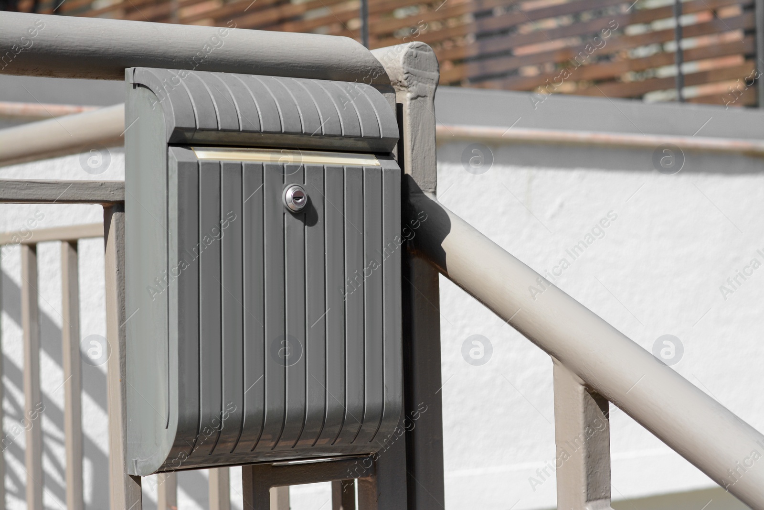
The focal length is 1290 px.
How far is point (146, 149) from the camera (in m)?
1.203
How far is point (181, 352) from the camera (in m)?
1.156
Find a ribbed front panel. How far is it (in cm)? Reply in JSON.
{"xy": [292, 309], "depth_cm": 120.5}
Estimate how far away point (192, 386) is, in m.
1.161
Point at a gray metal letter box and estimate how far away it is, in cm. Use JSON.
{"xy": [259, 270], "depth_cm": 119.2}
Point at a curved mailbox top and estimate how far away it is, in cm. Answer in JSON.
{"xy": [268, 111], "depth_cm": 121.6}
